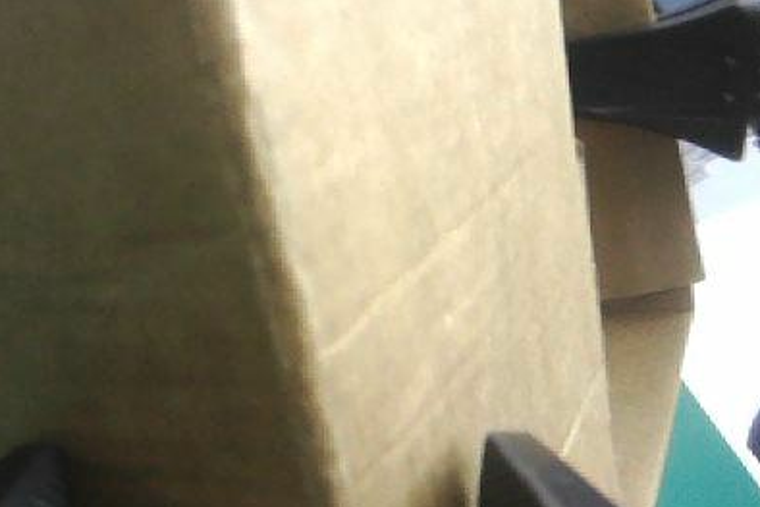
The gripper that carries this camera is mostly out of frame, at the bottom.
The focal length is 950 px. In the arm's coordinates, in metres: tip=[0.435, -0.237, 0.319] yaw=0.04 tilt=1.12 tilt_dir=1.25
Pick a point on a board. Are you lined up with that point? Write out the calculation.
Board: at (234, 226)
Where the gripper would land if lowered vertically: (276, 505)
Error right in the image: about -0.029 m
Error up in the image: about 0.010 m
Image right, in the arm's axes = (cos(yaw), sin(yaw)) = (cos(0.04), sin(0.04)) = (0.999, 0.040)
Image up, in the arm's axes = (-sin(yaw), cos(yaw)) = (-0.040, 0.999)
Move = error right * image right + error up * image up = -0.029 * (0.999, 0.040) + 0.010 * (-0.040, 0.999) = (-0.029, 0.009) m
Goal = tip + move = (0.435, -0.237) + (-0.029, 0.009) = (0.406, -0.228) m
Length of the move = sqrt((-0.029)^2 + 0.009^2) = 0.030 m
Lined up (within 0.02 m)? 0.030 >= 0.02, so no
